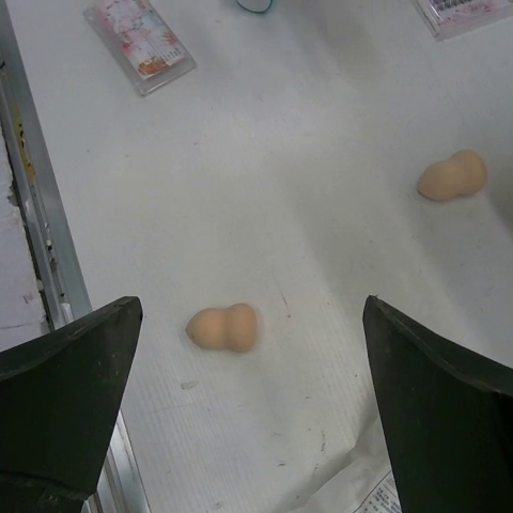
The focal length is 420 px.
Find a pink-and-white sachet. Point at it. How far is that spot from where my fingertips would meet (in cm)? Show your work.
Where the fingertips would meet: at (250, 309), depth: about 14.9 cm
Pink-and-white sachet: at (140, 43), depth: about 41.0 cm
Forward = object depth - fingertip depth = 41.0 - 14.9 = 26.1 cm
Right of the fingertips: about -12.0 cm
Down from the fingertips: about -23.3 cm
Straight-line distance = sqrt(forward^2 + right^2 + down^2) = sqrt(26.1^2 + (-12.0)^2 + (-23.3)^2) = 37.0 cm
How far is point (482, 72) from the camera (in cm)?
41.5
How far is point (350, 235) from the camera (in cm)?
37.1
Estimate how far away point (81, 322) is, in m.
0.118
